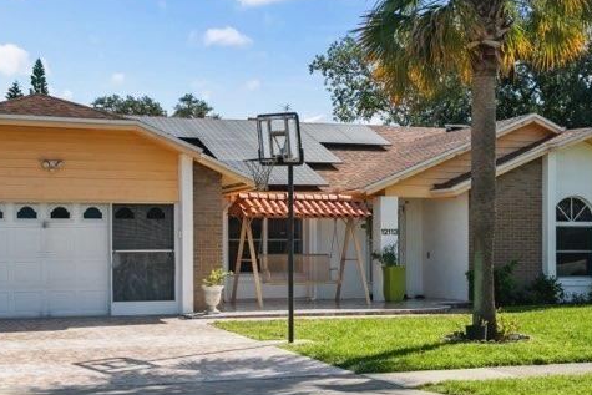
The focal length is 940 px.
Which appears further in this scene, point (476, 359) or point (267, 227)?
point (267, 227)

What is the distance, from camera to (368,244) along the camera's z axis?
23560 mm

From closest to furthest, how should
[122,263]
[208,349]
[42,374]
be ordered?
[42,374], [208,349], [122,263]

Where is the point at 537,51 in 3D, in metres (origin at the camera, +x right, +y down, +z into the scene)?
(4.15, -2.50, 16.33)

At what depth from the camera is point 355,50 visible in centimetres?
1606

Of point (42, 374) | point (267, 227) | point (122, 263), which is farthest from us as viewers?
point (267, 227)

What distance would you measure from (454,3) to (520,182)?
811cm

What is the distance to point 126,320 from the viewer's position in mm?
17937

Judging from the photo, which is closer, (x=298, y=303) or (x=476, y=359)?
(x=476, y=359)

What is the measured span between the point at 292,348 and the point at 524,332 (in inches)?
171

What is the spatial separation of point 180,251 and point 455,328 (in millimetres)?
5934

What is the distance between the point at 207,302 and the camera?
1898 cm

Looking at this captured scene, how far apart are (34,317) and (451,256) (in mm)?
9720

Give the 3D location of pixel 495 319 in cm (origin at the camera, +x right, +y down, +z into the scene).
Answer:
(316, 194, 1495)

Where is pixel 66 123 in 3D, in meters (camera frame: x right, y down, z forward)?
(-4.32, -1.38, 17.81)

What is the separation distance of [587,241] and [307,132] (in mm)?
8313

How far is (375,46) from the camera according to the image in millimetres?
15488

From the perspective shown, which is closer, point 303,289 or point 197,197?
point 197,197

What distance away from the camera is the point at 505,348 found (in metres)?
13.8

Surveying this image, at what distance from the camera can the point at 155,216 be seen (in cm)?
1917

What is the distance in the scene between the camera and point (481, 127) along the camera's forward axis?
1502 centimetres

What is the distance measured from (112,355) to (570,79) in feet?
120

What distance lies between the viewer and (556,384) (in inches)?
427
